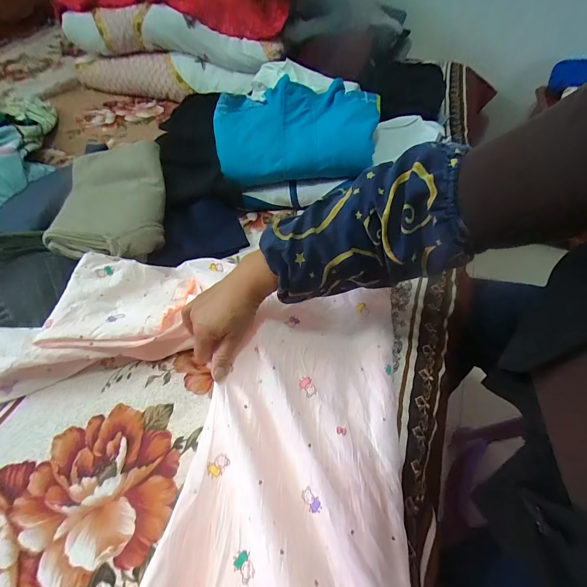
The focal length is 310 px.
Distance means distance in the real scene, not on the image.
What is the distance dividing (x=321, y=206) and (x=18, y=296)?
453 mm

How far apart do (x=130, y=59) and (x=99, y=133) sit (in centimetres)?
25.3

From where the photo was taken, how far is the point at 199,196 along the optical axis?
22.91 inches

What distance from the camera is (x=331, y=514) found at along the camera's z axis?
0.962ft

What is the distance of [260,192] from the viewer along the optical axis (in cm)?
62.0

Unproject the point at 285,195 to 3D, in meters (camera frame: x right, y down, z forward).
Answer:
(-0.015, -0.194, 0.610)

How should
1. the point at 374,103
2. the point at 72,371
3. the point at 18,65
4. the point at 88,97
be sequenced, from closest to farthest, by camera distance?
the point at 72,371
the point at 374,103
the point at 88,97
the point at 18,65

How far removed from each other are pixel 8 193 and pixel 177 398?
64.1cm

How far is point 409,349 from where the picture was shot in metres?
0.438

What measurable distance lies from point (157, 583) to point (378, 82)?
1.072 metres

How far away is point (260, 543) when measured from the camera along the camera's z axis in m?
0.287

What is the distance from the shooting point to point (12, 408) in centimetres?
40.1

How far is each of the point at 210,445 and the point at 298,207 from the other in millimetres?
462

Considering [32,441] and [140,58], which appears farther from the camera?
[140,58]

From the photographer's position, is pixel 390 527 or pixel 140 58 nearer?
pixel 390 527

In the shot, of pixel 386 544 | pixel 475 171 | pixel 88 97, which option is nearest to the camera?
pixel 475 171

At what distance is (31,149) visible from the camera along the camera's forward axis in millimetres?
744

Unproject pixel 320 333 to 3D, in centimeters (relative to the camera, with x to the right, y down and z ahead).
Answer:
(3.6, 5.4, 41.0)

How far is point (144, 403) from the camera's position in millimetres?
402

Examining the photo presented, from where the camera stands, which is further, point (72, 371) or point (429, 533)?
point (72, 371)

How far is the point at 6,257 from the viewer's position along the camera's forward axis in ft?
1.538

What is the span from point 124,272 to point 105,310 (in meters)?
0.069

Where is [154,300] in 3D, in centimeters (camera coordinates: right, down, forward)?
(-20.7, 1.0, 45.5)
